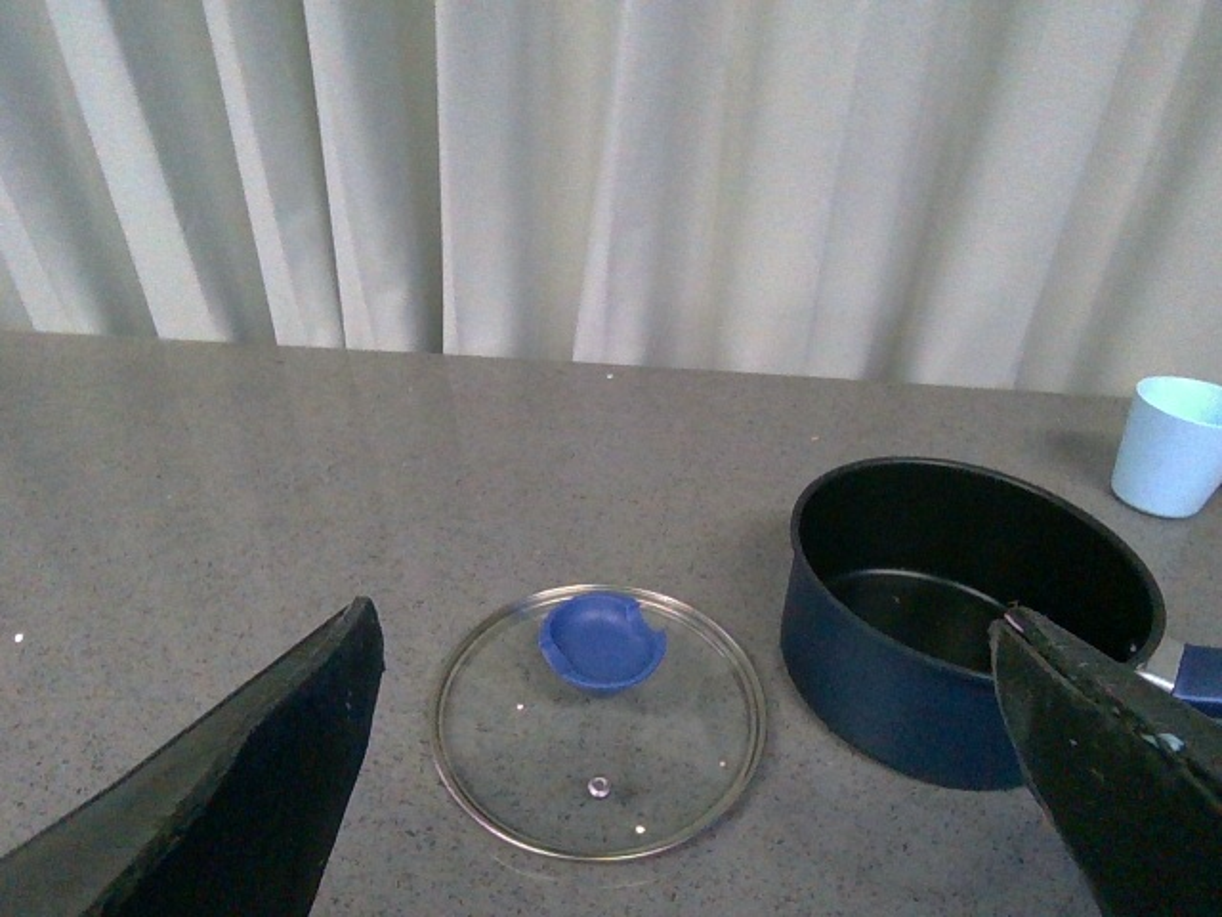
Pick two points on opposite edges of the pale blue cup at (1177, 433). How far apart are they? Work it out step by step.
Actual span: about 10.4 cm
Endpoints: (1159, 514), (1190, 379)
Span in the image = sqrt((1190 - 1159)^2 + (514 - 379)^2) = 139 px
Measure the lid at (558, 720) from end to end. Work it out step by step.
Actual span: about 16.5 cm
Endpoints: (433, 713), (765, 733)
Span in the image = sqrt((765 - 433)^2 + (733 - 713)^2) = 333 px
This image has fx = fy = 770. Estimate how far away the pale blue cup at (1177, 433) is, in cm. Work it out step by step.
Distance from the camera = focal length * actual span / span in the image = 770 * 10.4 / 139 = 57.6 cm
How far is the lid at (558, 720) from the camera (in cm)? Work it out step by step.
Distance from the camera = focal length * actual span / span in the image = 770 * 16.5 / 333 = 38.2 cm
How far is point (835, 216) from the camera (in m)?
0.649
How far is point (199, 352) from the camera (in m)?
0.757
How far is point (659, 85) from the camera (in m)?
0.605
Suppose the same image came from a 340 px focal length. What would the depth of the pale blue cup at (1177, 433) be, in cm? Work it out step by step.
Distance from the camera = focal length * actual span / span in the image = 340 * 10.4 / 139 = 25.4 cm
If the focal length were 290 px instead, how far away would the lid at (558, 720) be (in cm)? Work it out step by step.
Distance from the camera = focal length * actual span / span in the image = 290 * 16.5 / 333 = 14.4 cm
